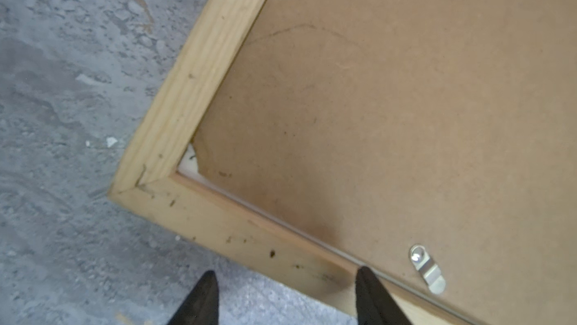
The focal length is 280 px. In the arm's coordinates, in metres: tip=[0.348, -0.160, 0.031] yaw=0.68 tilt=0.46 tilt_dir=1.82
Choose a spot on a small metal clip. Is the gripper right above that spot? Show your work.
Small metal clip: pixel (426, 267)
Where the gripper would land: (280, 274)
Error right in the picture ≈ 0.066 m
Error up in the picture ≈ -0.007 m (measured parallel to the ground, though from here the point appears above the landing spot)
Picture right, in the arm's axes = (cos(yaw), sin(yaw)) = (cos(0.68), sin(0.68)) = (0.778, 0.629)
Picture up, in the arm's axes = (-sin(yaw), cos(yaw)) = (-0.629, 0.778)
Move = error right × picture right + error up × picture up = 0.066 × (0.778, 0.629) + (-0.007) × (-0.629, 0.778) = (0.056, 0.036) m
New position = tip + move = (0.348, -0.160) + (0.056, 0.036) = (0.404, -0.124) m
Distance to move = √(0.056² + 0.036²) = 0.067 m
Lined up (within 0.02 m)? 0.067 ≥ 0.02, so no
